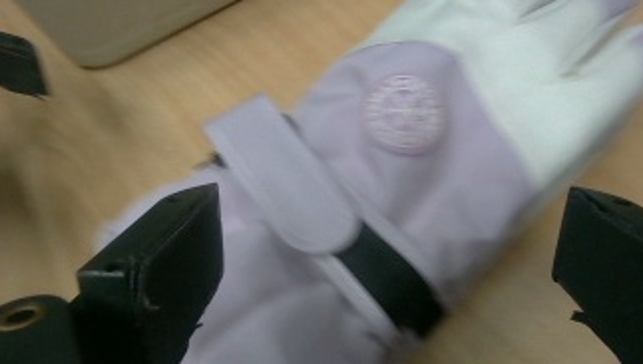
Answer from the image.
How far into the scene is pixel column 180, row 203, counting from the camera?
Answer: Approx. 3.4 in.
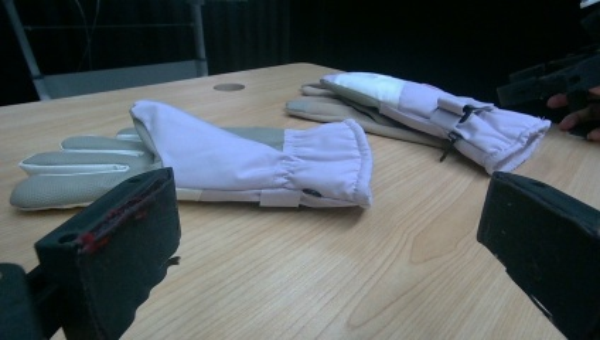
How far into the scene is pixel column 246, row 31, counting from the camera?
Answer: Approx. 44.4 in.
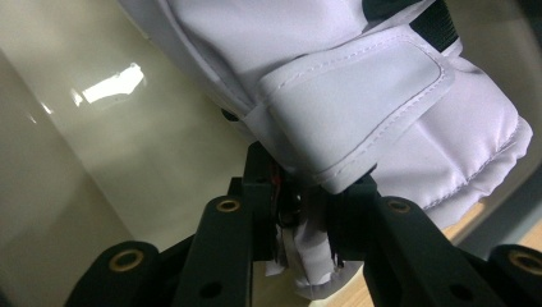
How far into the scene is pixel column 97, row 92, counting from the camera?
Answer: Approx. 5.4 in.
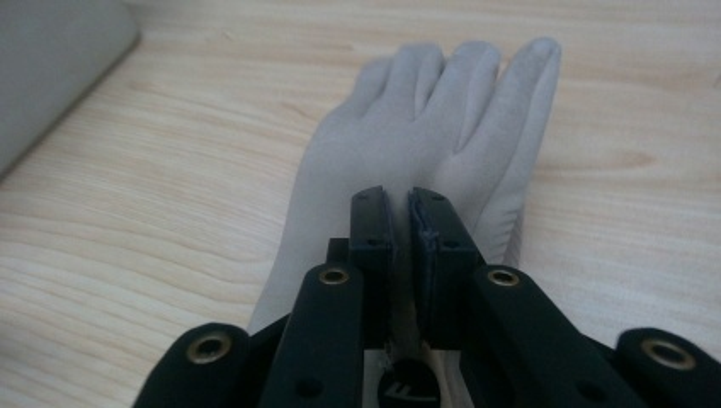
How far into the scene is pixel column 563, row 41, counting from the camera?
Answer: Approx. 8.6 in.
